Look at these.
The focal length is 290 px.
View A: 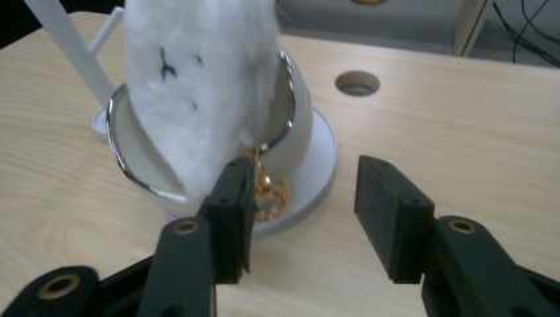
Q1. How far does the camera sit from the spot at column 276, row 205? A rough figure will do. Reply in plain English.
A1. Close to 17 centimeters.

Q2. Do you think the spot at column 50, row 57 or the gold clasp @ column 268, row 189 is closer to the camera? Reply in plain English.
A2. Looks like the gold clasp @ column 268, row 189.

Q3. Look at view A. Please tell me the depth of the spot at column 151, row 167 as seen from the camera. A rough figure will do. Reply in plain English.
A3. 19 centimeters, roughly.

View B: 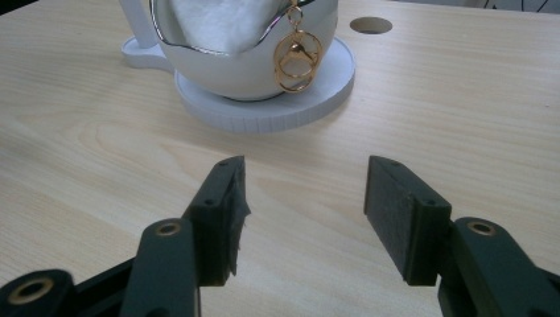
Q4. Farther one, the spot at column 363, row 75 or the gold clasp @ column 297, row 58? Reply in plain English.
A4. The spot at column 363, row 75, by depth.

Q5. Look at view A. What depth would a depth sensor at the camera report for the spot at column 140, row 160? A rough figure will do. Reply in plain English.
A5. It's 19 centimeters away.

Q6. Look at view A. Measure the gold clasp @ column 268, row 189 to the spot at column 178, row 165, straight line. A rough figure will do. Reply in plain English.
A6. Roughly 6 centimeters.

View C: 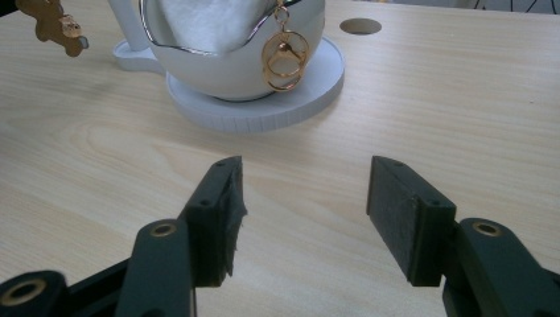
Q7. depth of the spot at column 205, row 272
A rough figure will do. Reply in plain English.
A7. It's roughly 7 centimeters from the lens.

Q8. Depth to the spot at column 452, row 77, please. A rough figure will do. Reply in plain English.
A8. It's 27 centimeters away.

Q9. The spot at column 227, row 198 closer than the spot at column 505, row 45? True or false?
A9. True.

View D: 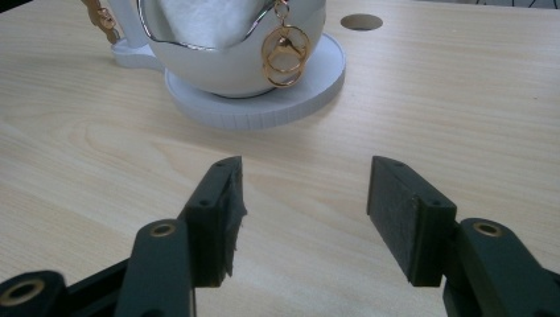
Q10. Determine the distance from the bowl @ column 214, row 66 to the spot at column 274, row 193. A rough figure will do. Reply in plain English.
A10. Best guess: 9 centimeters.

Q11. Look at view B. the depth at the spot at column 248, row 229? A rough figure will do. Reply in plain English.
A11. The spot at column 248, row 229 sits about 17 centimeters away.

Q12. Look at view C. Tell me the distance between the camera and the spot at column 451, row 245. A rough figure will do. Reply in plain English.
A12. Looks like 7 centimeters.

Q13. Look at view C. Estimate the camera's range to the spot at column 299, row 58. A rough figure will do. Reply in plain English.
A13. I'd estimate 18 centimeters.

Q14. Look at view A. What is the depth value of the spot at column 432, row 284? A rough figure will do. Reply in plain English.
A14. Its depth is about 7 centimeters.

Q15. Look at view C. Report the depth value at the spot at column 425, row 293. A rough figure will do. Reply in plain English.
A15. 14 centimeters.

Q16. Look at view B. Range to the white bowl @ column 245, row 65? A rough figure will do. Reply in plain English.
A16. 18 centimeters, roughly.

